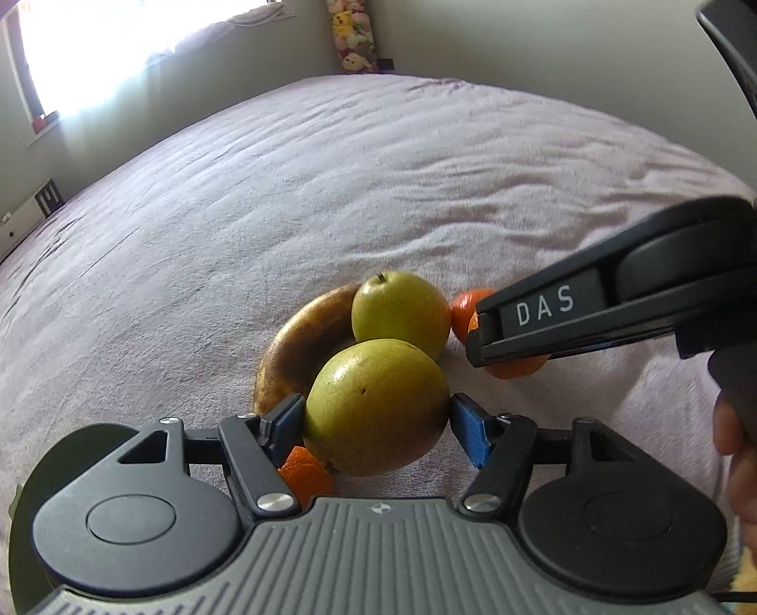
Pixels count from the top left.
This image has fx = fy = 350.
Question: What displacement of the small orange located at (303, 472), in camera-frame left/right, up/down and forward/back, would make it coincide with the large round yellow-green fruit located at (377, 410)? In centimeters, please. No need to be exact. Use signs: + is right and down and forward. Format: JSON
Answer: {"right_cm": 4, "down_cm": -5, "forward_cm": -5}

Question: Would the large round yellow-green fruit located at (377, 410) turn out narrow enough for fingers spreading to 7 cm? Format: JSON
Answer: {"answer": true}

